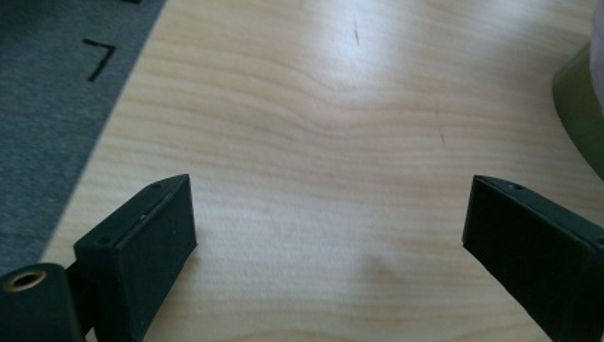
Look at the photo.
Going straight from the bin @ (580, 107) to point (445, 328) covers 17.1 cm.
Looking at the bin @ (580, 107) and point (408, 261), what sits nearer the lens is point (408, 261).
Of point (87, 184) and point (305, 42), the one farther from the camera is point (305, 42).
Point (288, 24) lies at roughly 18.4 cm from the camera.
Straight-line distance, point (408, 261) to point (305, 42): 13.1 cm.
The estimated depth of point (131, 50) from the camera is 100.4 cm.
Measured from the camera, point (445, 328) is 11.8 cm away.
distance from point (288, 24) to point (131, 50) is roughly 103.1 cm
